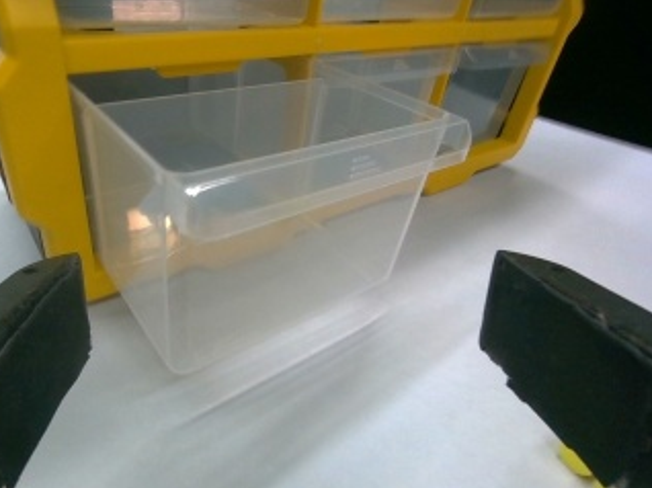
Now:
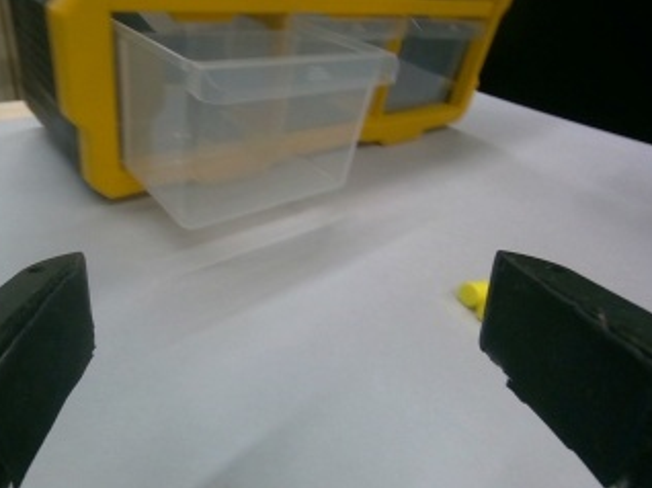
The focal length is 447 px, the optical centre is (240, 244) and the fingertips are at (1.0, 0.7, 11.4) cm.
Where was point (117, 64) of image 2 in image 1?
[82, 144]
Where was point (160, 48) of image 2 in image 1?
[130, 145]
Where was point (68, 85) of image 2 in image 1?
[16, 177]
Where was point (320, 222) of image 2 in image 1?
[357, 322]
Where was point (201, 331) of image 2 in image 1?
out of view
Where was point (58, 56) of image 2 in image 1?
[1, 139]
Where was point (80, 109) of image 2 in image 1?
[35, 208]
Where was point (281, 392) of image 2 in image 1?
out of view
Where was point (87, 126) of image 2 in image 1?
[46, 226]
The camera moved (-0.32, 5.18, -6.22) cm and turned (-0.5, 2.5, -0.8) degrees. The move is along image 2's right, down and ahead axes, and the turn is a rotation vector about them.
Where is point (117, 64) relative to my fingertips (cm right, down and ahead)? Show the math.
Same point in image 1: (82, 144)
Lens distortion: small
Without the rotation = (82, 144) rotated by (0.5, -2.5, 0.8) degrees = (61, 136)
Parallax in y = 136 − 64 = 72 px
Pixels from centre = 136 − 244 = -108 px
Depth = (focal length × move down − pixels from centre × move ahead) ÷ parallax = (447 × 5.18 − (-108) × (-6.22)) ÷ 72 = (2315.46 − 671.76) ÷ 72 = 1643.7 ÷ 72 = 22.8 cm
Right of the camera = (x − centre x) × depth ÷ focal length = (117 − 240) × 22.8 ÷ 447 = -6.3 cm
Down from the camera = (y − centre y) × depth ÷ focal length = (64 − 244) × 22.8 ÷ 447 = -9.2 cm
Offset = (right, down, depth) − fingertips = (-6.3, -9.2, 22.8) − (1.0, 0.7, 11.4) = (-7.3, -9.9, 11.4) cm
Between the fingers? no
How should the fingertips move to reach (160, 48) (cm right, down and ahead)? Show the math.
Same point in image 1: (130, 145)
Lens distortion: small
Without the rotation = (130, 145) rotated by (0.5, -2.5, 0.8) degrees = (110, 138)
Parallax in y = 138 − 48 = 90 px
Pixels from centre = 138 − 244 = -106 px
Depth = (focal length × move down − pixels from centre × move ahead) ÷ parallax = (447 × 5.18 − (-106) × (-6.22)) ÷ 90 = (2315.46 − 659.32) ÷ 90 = 1656.14 ÷ 90 = 18.4 cm
Right of the camera = (x − centre x) × depth ÷ focal length = (160 − 240) × 18.4 ÷ 447 = -3.3 cm
Down from the camera = (y − centre y) × depth ÷ focal length = (48 − 244) × 18.4 ÷ 447 = -8.1 cm
Offset = (right, down, depth) − fingertips = (-3.3, -8.1, 18.4) − (1.0, 0.7, 11.4) = (-4.3, -8.8, 7.0) cm
Between the fingers? no
